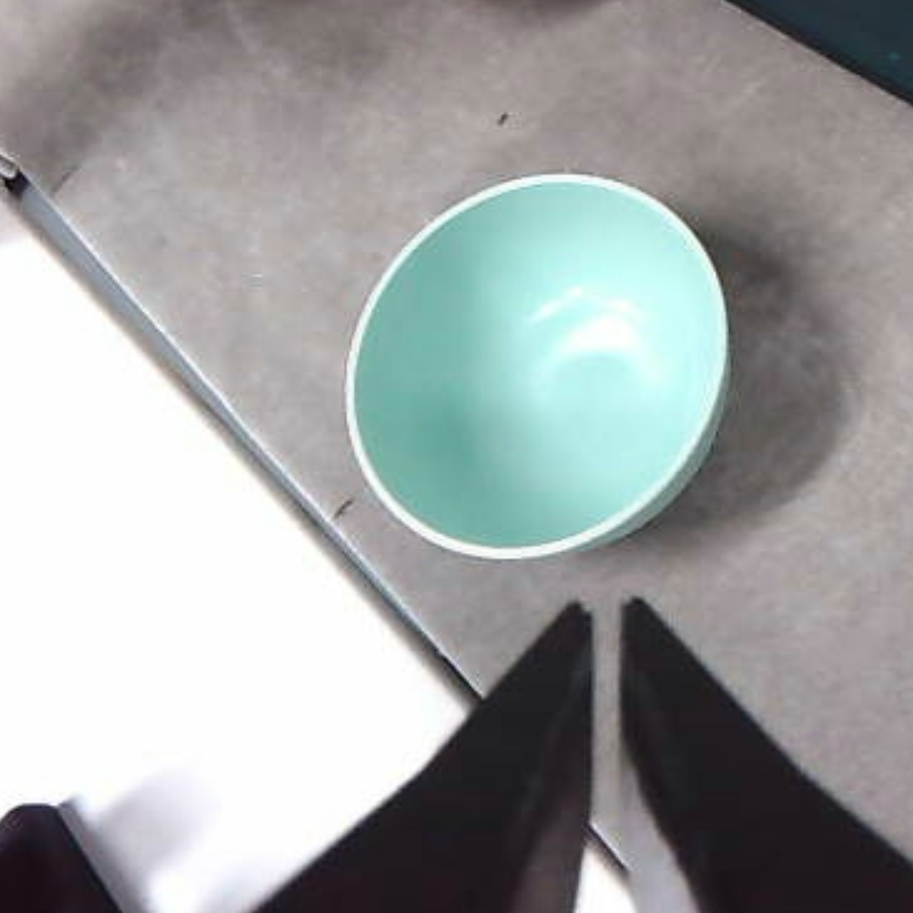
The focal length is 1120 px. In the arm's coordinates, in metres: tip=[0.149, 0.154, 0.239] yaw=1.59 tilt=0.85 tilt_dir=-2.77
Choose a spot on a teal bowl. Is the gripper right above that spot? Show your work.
Teal bowl: pixel (540, 345)
Spot straight below the gripper: (887, 781)
Gap right in the image: about -0.103 m
Gap up in the image: about 0.142 m
Image right, in the arm's axes = (cos(yaw), sin(yaw)) = (cos(1.59), sin(1.59)) = (-0.019, 1.000)
Image up, in the arm's axes = (-sin(yaw), cos(yaw)) = (-1.000, -0.019)
Move = gap right * image right + gap up * image up = -0.103 * (-0.019, 1.000) + 0.142 * (-1.000, -0.019) = (-0.140, -0.106) m
Goal = tip + move = (0.149, 0.154) + (-0.140, -0.106) = (0.009, 0.048) m
Distance to move = sqrt((-0.140)^2 + (-0.106)^2) = 0.176 m
Lined up (within 0.02 m)? 0.176 >= 0.02, so no
